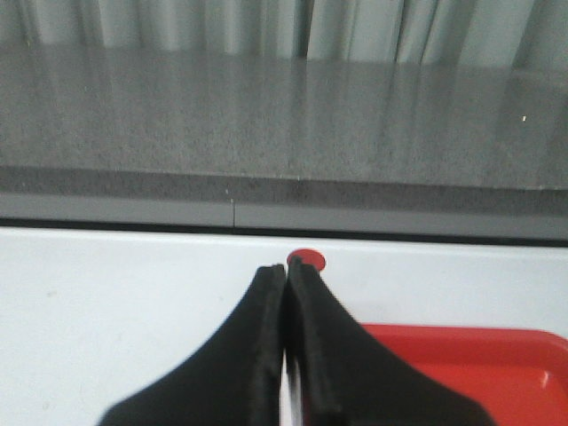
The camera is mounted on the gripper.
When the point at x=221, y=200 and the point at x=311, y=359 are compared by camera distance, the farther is the point at x=221, y=200.
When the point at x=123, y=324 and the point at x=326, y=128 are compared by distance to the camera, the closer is the point at x=123, y=324.
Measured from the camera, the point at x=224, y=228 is 58.5 centimeters away.
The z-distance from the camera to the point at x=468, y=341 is 41.1 centimeters.
